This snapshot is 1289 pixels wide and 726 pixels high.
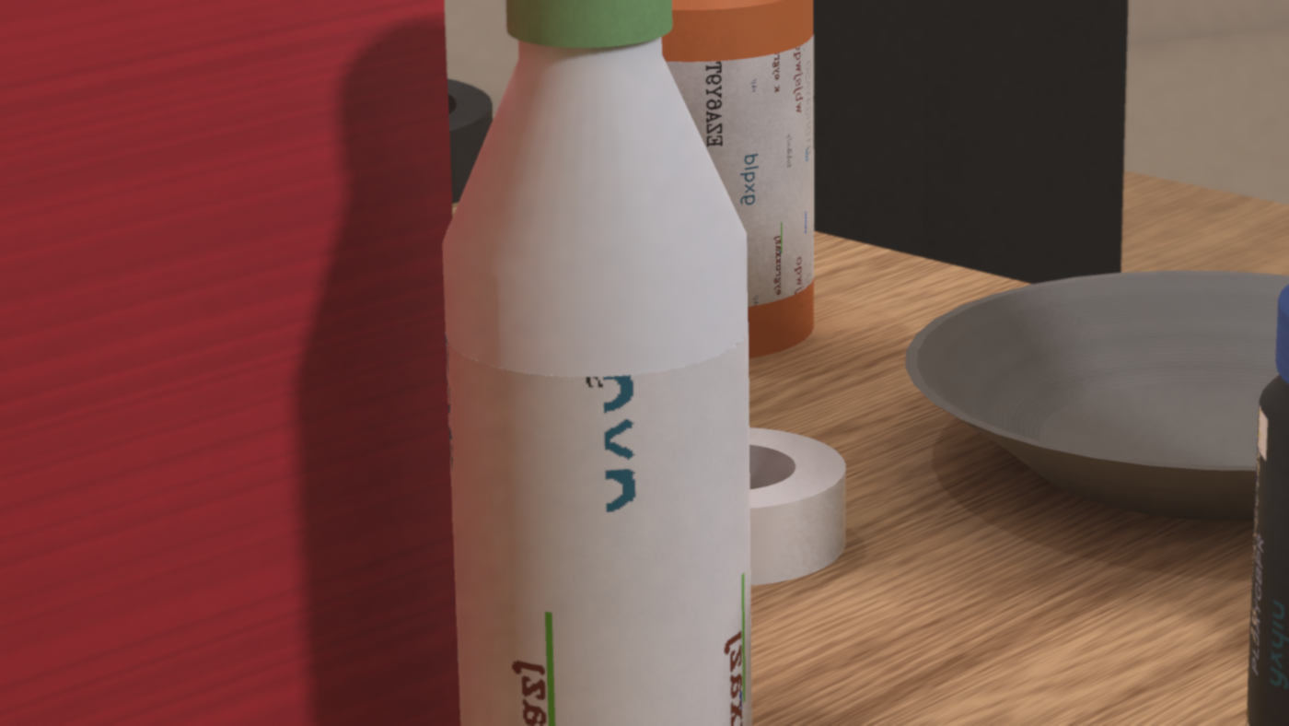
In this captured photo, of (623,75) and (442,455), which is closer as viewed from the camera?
(623,75)

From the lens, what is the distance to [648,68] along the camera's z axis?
617 millimetres

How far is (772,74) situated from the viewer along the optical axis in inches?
36.38

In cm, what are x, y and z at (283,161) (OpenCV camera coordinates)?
(-6.7, -3.7, 63.8)

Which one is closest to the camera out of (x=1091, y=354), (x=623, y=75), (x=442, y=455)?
(x=623, y=75)

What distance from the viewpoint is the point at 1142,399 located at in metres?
0.895

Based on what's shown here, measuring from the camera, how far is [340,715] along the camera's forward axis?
2.226 ft

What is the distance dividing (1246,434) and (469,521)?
29.6cm

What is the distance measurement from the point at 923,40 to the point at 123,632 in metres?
1.432

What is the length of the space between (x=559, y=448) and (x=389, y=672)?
0.088 m

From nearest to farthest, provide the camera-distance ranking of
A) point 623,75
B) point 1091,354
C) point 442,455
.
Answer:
point 623,75, point 442,455, point 1091,354

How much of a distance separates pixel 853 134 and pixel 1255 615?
1.504 meters

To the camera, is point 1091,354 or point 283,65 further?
point 1091,354

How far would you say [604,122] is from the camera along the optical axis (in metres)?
0.611

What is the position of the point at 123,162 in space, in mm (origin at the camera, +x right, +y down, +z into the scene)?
(-93, -36, 614)

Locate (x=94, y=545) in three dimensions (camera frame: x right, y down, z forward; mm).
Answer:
(-101, 33, 629)

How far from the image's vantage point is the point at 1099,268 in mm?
2206

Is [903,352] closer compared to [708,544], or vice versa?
[708,544]

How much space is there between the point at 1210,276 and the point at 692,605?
1.098 feet

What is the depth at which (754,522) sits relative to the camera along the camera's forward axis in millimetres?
786

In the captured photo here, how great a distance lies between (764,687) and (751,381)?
0.201 metres

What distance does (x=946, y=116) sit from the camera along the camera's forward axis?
205.6 cm

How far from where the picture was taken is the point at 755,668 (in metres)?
0.746
